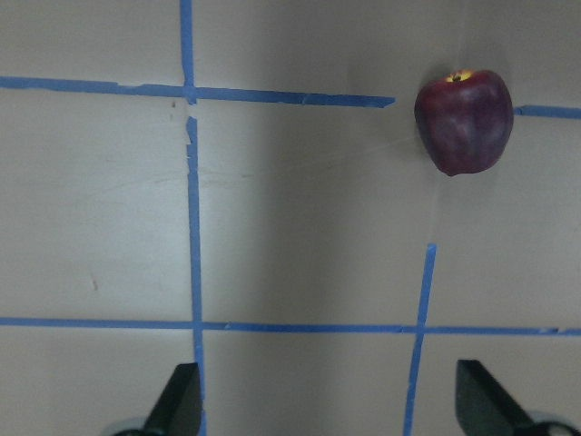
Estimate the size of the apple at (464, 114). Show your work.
True span: about 8.7 cm
Endpoints: (451, 74), (483, 170)
Span in the image = sqrt((483 - 451)^2 + (170 - 74)^2) = 101 px
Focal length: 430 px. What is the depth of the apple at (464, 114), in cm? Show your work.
Depth = focal length * true span / span in the image = 430 * 8.7 / 101 = 37.0 cm
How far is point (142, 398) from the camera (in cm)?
49.3
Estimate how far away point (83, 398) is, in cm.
49.2
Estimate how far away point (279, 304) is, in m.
0.456
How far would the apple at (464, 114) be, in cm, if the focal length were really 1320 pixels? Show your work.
Depth = focal length * true span / span in the image = 1320 * 8.7 / 101 = 113.7 cm
